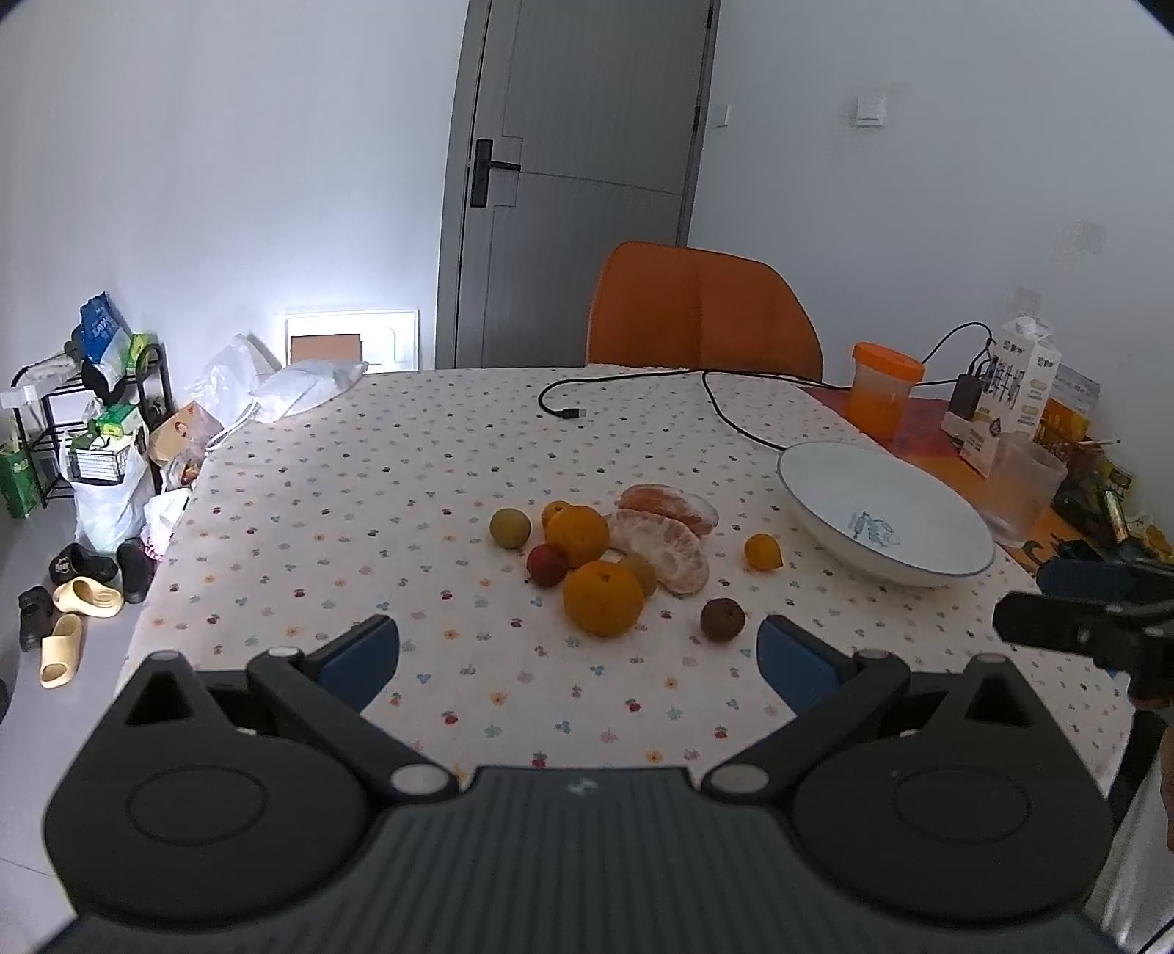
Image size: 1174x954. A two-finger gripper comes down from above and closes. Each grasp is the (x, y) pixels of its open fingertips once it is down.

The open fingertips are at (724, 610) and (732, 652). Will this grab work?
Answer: Yes

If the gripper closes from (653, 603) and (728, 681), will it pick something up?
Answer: No

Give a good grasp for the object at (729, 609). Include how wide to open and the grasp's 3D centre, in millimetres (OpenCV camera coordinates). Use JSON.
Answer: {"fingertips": [[674, 626], [764, 633]], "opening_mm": 55, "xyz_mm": [79, 80, 298]}

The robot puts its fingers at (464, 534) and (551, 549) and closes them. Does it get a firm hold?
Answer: No

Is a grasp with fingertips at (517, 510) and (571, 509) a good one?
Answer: No

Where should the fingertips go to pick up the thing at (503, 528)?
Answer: [[479, 536], [537, 535]]

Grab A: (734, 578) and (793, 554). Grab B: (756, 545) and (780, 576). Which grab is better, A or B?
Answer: B

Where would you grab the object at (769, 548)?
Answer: [[737, 543], [784, 580]]

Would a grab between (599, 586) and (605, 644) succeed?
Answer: Yes

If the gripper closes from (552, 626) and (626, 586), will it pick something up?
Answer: Yes

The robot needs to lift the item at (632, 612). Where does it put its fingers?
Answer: [[539, 609], [663, 616]]

